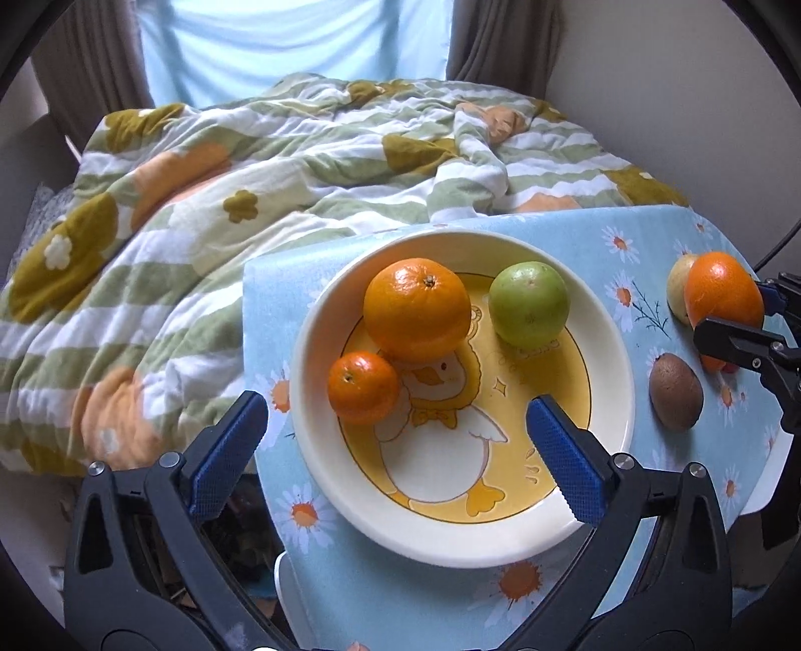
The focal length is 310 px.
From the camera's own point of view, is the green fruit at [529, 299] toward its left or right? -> Right
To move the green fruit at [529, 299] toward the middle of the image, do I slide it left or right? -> Left
